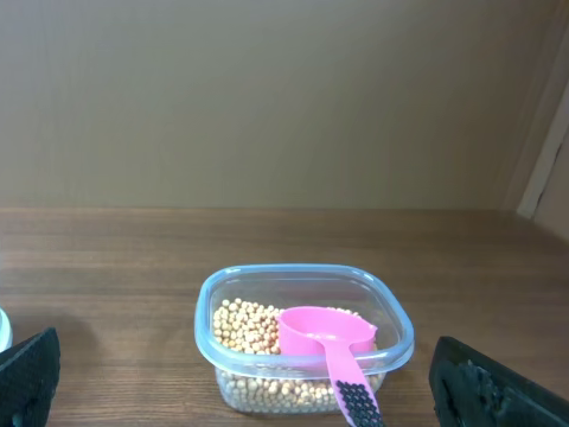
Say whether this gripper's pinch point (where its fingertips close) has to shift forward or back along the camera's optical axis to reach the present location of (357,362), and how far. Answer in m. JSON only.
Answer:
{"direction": "forward", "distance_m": 0.160}

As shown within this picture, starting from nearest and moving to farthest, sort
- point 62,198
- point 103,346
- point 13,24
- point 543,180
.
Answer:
point 103,346, point 13,24, point 62,198, point 543,180

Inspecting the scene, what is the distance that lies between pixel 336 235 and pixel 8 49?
520 millimetres

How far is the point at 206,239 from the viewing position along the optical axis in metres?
0.53

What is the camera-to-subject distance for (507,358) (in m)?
0.38

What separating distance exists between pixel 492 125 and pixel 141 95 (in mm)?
549

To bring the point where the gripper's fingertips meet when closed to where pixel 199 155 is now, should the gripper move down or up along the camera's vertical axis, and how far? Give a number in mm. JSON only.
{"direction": "up", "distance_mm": 124}

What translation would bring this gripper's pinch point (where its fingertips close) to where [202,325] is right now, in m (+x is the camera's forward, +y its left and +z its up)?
(0.175, 0.049, -0.045)

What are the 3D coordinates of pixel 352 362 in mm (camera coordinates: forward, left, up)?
(239, -41, -91)

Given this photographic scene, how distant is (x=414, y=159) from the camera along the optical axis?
2.138ft

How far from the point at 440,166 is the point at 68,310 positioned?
0.59 metres

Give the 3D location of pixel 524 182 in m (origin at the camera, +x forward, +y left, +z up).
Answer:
(0.698, -0.409, 0.054)

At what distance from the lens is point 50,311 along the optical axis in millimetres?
364

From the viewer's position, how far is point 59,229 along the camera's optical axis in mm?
513

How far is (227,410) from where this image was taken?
29.1cm

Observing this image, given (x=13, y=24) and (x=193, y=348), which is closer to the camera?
(x=193, y=348)

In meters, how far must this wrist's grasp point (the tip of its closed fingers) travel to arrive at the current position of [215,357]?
0.17

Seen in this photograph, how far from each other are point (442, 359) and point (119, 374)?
0.29m

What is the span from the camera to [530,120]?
25.83 inches

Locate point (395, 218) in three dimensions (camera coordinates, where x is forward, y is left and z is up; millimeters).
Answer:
(647, -178, -9)

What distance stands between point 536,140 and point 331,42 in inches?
15.12

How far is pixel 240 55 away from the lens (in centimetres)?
53.5

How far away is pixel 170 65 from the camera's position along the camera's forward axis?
524 mm

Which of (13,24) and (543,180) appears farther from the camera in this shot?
(543,180)

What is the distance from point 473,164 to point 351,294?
0.44m

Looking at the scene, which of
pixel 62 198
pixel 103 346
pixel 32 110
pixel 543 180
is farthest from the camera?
pixel 543 180
